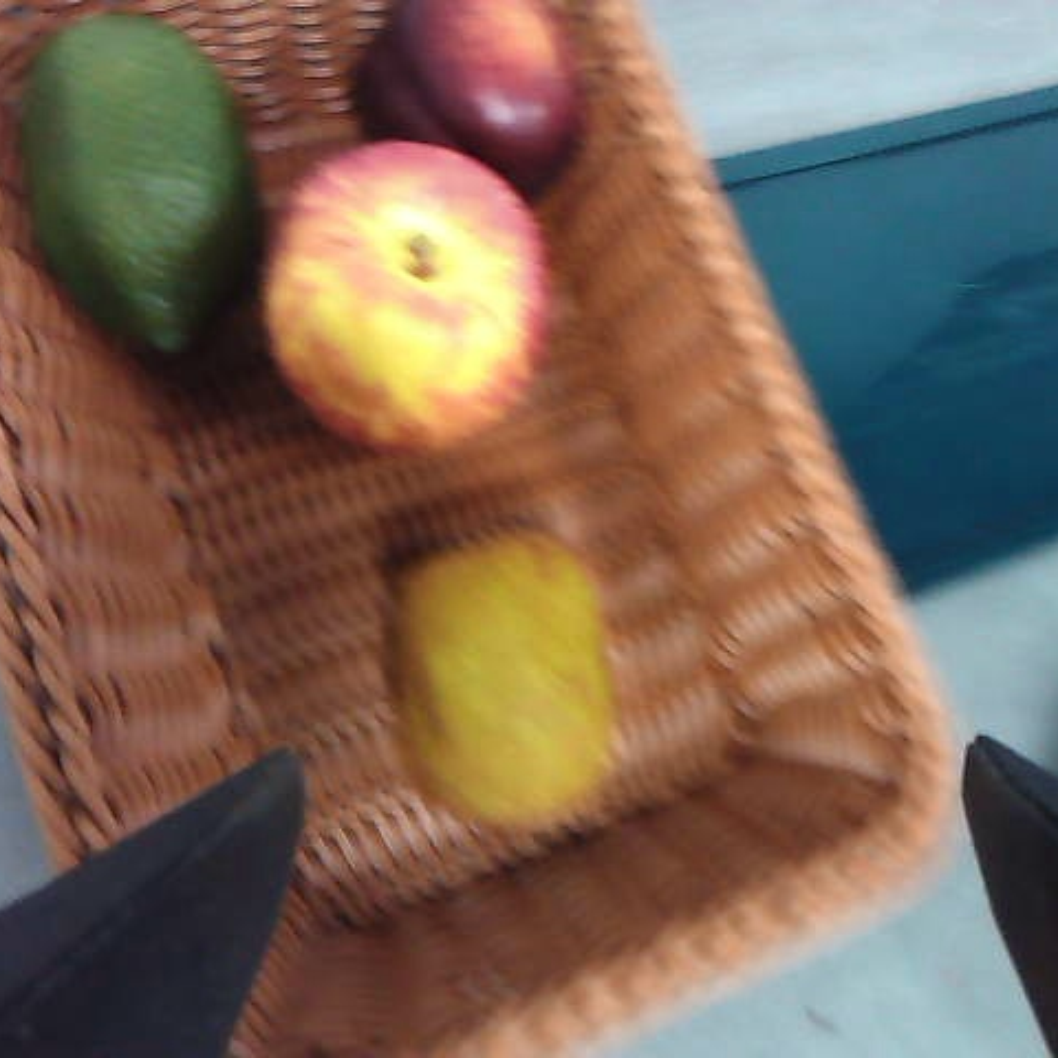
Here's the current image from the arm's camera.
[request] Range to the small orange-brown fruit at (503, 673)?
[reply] 23.2 cm
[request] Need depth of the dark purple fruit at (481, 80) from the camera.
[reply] 25.8 cm
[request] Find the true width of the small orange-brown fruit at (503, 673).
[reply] 5.1 cm
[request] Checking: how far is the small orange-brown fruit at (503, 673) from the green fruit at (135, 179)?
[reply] 14.6 cm
